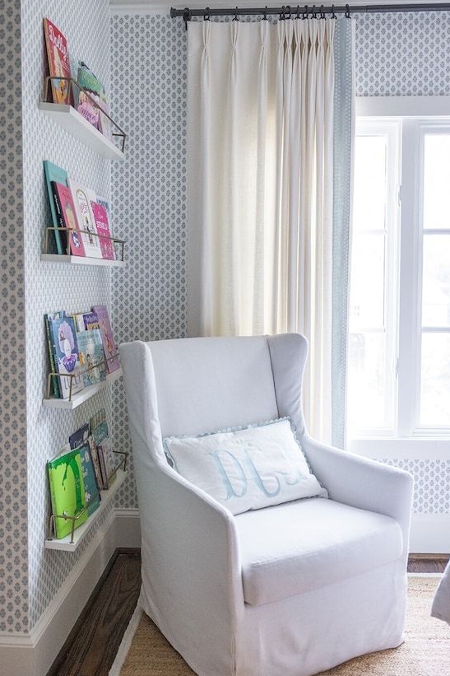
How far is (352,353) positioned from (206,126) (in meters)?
1.27

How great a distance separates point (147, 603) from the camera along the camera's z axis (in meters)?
2.26

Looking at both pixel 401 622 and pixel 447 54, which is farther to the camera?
pixel 447 54

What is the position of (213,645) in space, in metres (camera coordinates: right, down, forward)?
(-0.03, 0.92, 1.81)

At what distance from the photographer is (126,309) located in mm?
2839

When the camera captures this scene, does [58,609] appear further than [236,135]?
No

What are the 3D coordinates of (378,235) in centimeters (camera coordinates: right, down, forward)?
(74, -49, 287)

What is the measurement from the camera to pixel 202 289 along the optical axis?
2.71 metres

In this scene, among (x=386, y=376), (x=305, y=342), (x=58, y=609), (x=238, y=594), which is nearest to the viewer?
(x=238, y=594)

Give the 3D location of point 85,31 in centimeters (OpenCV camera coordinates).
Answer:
(-56, -122, 234)

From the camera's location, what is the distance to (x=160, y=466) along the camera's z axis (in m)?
2.05

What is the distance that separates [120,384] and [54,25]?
155 centimetres

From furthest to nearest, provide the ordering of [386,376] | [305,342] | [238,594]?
[386,376] > [305,342] > [238,594]

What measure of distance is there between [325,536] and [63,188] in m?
1.42

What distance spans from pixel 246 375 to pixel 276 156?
99cm

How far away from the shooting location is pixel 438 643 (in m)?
2.14

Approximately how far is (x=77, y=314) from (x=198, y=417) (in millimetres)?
604

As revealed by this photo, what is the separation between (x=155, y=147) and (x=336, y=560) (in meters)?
1.94

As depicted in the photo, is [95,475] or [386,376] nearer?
[95,475]

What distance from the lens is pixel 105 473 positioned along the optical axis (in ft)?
8.09

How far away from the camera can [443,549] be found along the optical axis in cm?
285

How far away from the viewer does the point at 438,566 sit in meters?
2.73

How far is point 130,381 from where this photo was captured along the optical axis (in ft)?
7.07
